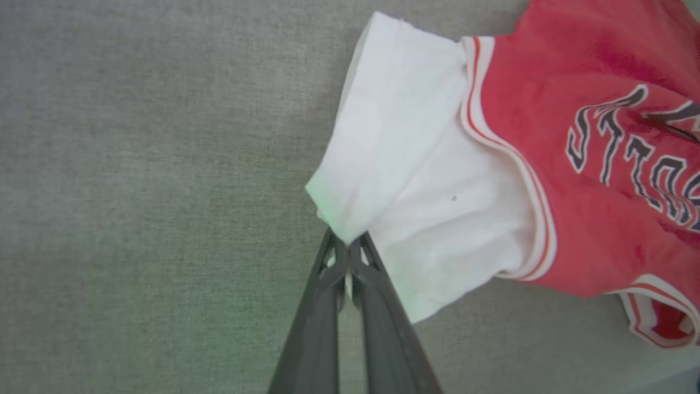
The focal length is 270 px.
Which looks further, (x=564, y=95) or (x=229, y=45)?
(x=564, y=95)

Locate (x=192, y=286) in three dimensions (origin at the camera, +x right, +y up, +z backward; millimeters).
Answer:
(-69, -42, -118)

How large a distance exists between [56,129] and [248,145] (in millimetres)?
79

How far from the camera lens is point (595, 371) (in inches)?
7.18

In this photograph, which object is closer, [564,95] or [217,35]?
[217,35]

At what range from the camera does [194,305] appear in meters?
0.12

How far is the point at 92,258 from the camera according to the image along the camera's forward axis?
0.355ft

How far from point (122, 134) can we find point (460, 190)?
0.521 feet

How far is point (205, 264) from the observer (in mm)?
119

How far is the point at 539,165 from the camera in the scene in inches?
6.00

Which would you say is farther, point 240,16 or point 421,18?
point 421,18

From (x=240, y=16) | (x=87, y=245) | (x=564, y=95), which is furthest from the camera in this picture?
(x=564, y=95)

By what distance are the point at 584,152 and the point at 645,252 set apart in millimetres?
72

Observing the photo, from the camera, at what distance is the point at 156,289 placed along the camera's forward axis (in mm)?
114

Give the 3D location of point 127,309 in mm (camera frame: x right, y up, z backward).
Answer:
(-95, -51, -111)

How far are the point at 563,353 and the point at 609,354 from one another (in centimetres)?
5.0

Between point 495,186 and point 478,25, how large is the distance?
4.23 inches

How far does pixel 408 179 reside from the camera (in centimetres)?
12.8

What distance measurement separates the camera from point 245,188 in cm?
12.3

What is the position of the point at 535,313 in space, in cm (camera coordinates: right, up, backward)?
(12.1, -7.9, -16.8)

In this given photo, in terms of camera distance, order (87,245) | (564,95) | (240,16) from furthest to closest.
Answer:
(564,95) → (240,16) → (87,245)

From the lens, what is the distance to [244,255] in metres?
0.12

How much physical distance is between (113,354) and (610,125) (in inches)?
11.87
